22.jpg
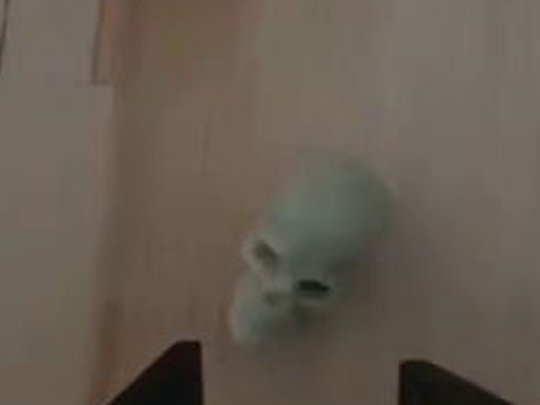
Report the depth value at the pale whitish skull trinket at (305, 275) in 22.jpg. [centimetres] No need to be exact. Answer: 12
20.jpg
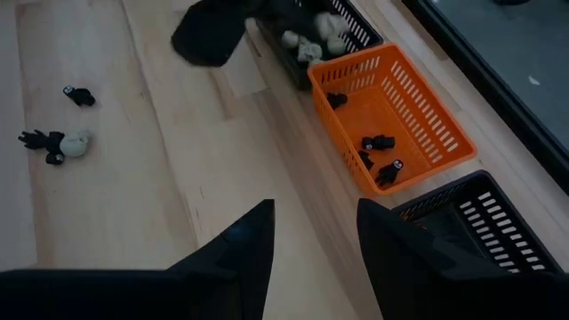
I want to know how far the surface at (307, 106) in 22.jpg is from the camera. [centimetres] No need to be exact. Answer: 12
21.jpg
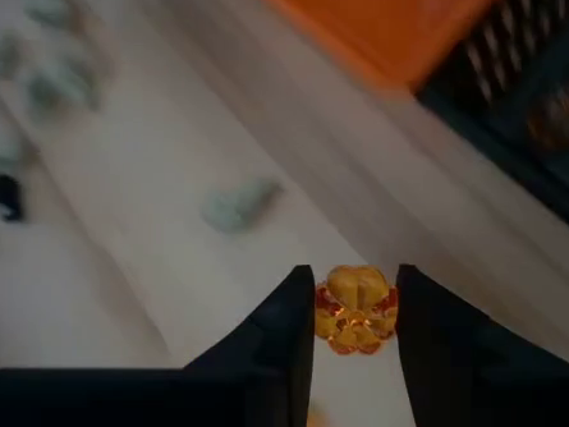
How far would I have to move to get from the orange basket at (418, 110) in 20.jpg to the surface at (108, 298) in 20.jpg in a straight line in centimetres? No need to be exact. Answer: 34
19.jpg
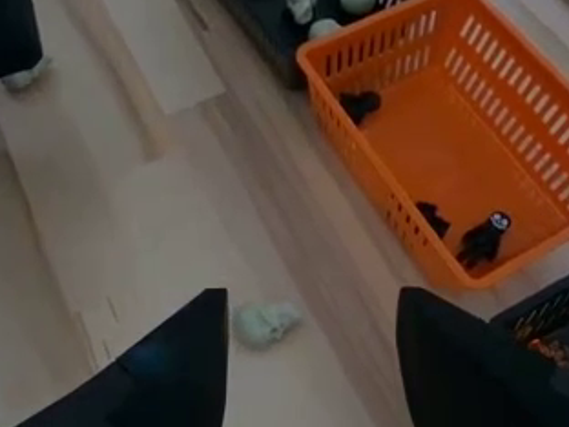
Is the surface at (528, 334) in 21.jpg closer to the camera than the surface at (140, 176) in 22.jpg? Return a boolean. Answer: false
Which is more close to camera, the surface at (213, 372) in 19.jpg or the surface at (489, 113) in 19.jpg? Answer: surface at (213, 372) in 19.jpg
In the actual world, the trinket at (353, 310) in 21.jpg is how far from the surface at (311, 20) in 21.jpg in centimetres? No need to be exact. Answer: 9
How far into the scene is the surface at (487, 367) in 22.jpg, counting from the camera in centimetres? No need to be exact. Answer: 12
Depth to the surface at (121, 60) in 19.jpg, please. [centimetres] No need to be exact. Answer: 38
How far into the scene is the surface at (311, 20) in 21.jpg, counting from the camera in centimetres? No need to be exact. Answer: 13
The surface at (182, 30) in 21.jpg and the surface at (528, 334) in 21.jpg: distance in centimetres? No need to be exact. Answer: 22
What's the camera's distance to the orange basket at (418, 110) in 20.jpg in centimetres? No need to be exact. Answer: 32
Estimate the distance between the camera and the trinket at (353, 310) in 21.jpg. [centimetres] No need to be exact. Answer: 10
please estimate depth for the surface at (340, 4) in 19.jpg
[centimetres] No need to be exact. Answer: 40
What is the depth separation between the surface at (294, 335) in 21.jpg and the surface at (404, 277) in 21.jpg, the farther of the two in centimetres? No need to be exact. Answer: 3
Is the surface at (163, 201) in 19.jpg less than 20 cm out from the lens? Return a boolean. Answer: false
